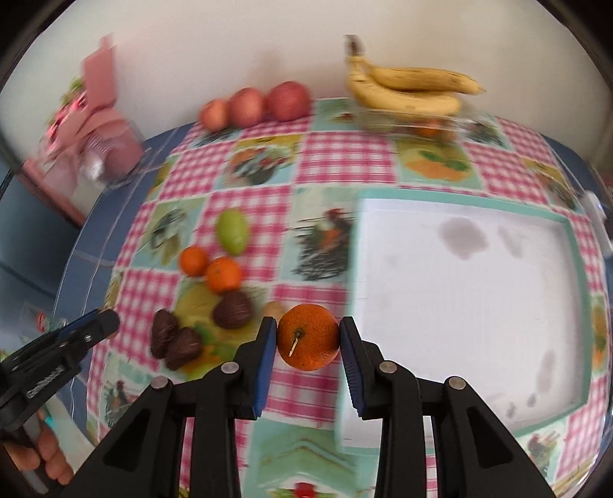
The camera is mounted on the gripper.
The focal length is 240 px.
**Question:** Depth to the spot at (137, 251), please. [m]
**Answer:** 0.298 m

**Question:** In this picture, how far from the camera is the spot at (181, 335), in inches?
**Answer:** 7.7 in

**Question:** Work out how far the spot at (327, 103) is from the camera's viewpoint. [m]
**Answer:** 0.365 m

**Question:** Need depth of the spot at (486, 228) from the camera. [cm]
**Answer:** 20.1 cm

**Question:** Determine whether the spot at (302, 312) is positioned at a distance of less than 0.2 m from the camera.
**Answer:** Yes

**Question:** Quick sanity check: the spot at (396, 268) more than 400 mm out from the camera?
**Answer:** No

